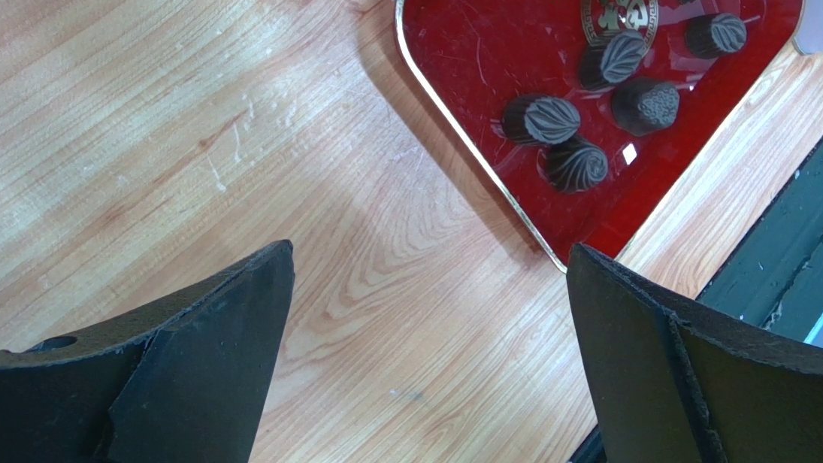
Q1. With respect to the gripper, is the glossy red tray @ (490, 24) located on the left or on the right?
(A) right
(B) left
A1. A

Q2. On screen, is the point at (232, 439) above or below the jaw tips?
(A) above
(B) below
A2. B

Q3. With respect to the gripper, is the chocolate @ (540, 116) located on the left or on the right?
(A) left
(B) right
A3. B

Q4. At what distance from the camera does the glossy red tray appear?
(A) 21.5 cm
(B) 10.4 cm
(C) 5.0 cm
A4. A

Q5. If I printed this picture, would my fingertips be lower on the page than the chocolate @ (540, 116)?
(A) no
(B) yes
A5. B

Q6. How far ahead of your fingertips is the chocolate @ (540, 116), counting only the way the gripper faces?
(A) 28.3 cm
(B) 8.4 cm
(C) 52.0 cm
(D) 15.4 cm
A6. B

